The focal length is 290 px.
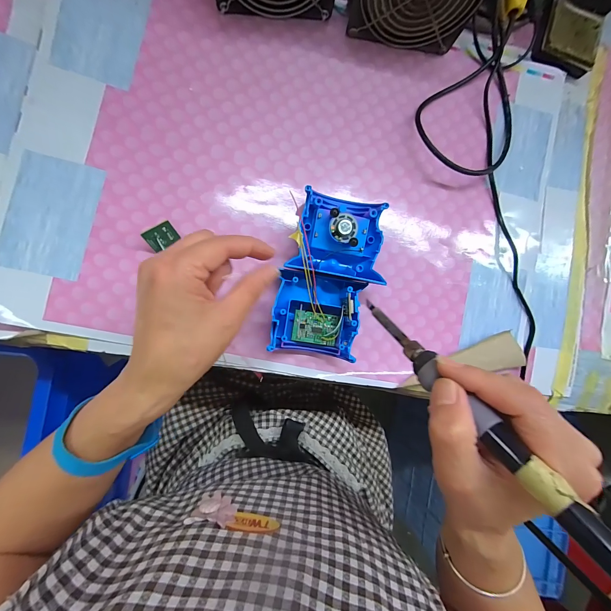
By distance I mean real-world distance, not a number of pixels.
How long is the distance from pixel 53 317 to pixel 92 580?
8.12 inches

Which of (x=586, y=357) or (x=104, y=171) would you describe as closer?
(x=104, y=171)

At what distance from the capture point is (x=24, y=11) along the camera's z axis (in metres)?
0.271

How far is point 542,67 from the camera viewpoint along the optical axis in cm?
34.7

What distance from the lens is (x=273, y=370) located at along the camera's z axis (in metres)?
0.297

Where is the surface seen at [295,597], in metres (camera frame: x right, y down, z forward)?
(-0.006, 0.165, 0.166)

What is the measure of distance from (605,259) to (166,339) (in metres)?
0.492

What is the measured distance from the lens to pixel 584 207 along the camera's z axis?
13.90 inches

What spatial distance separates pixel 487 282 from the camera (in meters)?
0.332

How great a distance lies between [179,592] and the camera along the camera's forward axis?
0.161 m

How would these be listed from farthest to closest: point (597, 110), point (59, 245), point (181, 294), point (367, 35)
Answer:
point (597, 110) > point (367, 35) > point (59, 245) > point (181, 294)

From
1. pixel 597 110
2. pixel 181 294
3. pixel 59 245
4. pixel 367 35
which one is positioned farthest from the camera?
pixel 597 110

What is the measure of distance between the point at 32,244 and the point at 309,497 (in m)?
0.335

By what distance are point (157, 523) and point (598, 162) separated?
59.2cm

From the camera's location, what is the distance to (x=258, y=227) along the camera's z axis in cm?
30.1

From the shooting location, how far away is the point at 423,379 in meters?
0.180

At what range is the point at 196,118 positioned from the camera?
298 millimetres

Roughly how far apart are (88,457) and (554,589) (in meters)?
1.067

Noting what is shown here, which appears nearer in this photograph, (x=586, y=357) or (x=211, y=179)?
(x=211, y=179)

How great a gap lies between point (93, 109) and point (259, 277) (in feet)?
0.817

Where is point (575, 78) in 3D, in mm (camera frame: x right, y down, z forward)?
(331, -278, 360)

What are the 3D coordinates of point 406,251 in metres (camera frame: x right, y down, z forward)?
(0.110, -0.059, 0.322)
